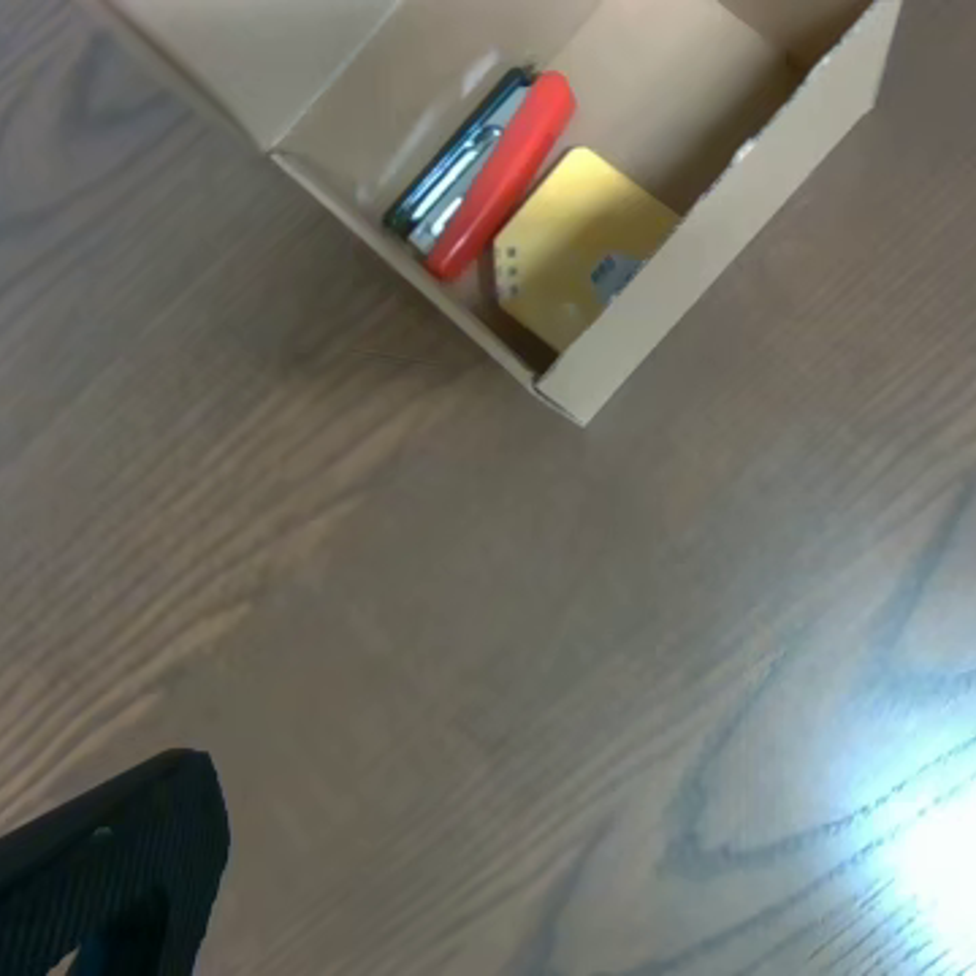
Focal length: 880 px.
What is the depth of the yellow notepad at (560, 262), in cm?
38.8
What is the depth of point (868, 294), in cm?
38.3
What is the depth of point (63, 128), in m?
0.448
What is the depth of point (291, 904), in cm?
40.2
